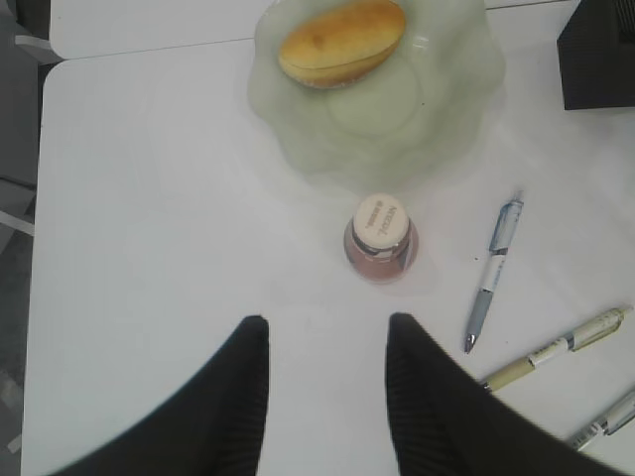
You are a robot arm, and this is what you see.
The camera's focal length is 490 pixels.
The straight-line distance between the gripper tips and the cream-barrelled pen @ 607,322 is 367 mm.
The range from the camera to the silver pen @ 510,212 is 424 mm.
To line the gripper up with the silver pen @ 510,212, it needs to move 162 mm right.
